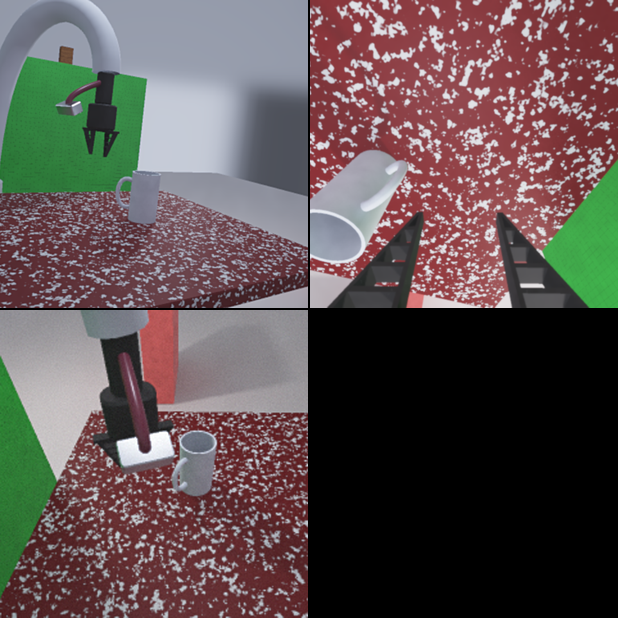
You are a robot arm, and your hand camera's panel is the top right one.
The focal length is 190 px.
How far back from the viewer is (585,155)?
26.1 cm

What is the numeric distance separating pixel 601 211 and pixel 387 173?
0.537 m

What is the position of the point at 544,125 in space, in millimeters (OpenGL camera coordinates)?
(100, 35, -242)

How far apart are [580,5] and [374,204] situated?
271mm

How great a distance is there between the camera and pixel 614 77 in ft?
0.717

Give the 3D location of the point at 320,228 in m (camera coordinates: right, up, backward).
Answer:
(-0.148, -0.077, -0.196)

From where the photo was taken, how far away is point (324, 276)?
4.586 ft

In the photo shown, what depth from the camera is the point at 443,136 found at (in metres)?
0.248

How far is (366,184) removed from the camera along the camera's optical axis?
197 millimetres

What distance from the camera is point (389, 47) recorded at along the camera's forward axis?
0.203 m

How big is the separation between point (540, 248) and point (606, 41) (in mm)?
314

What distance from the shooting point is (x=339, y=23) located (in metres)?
0.193

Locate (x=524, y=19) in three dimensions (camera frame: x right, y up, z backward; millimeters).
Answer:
(60, 133, -194)

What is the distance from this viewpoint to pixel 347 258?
18.2 cm

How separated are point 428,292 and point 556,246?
1.373 feet

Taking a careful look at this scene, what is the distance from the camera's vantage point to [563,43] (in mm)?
203

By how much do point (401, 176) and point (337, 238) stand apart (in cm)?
9.8

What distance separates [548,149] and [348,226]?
261mm
